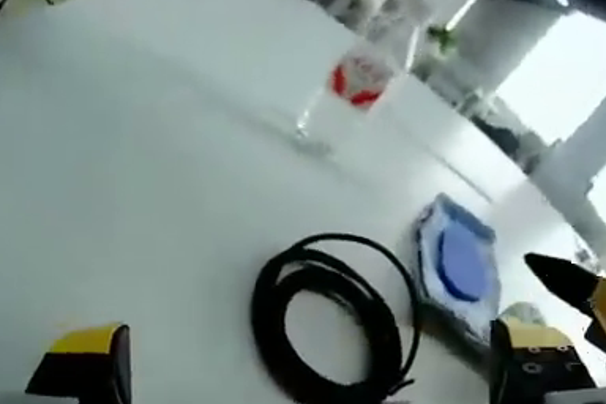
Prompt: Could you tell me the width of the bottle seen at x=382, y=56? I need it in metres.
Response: 0.050 m

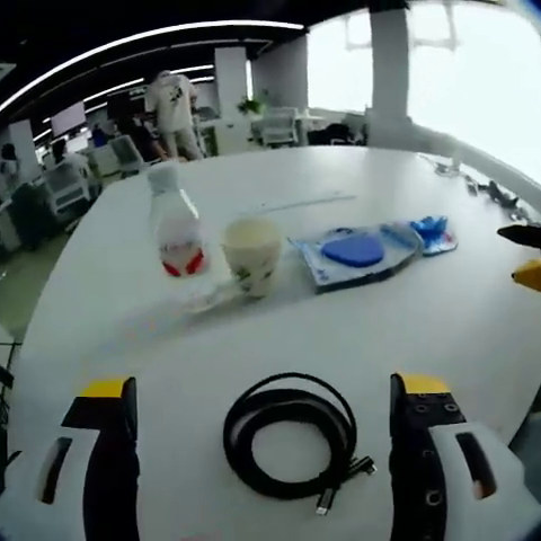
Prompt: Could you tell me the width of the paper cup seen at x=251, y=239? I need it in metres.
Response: 0.060 m

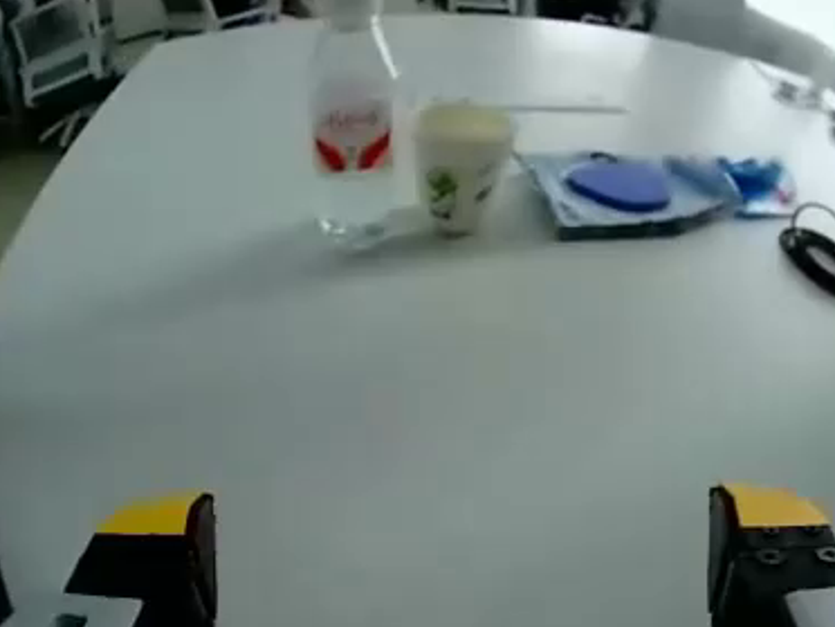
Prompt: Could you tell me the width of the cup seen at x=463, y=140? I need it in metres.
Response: 0.057 m

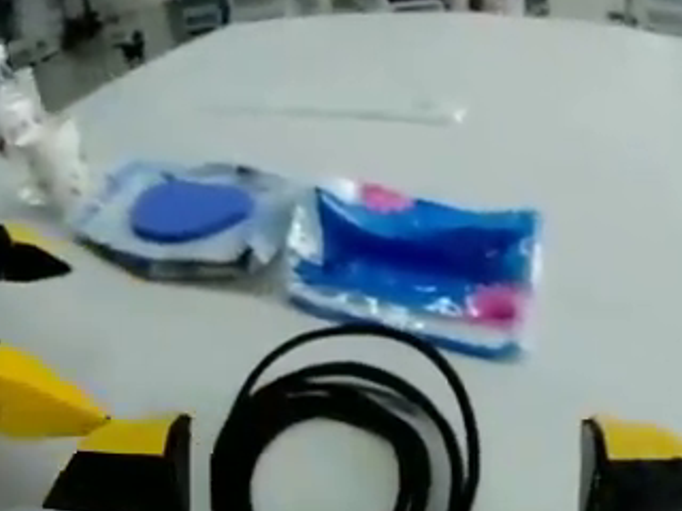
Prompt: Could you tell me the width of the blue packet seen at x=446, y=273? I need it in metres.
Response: 0.134 m

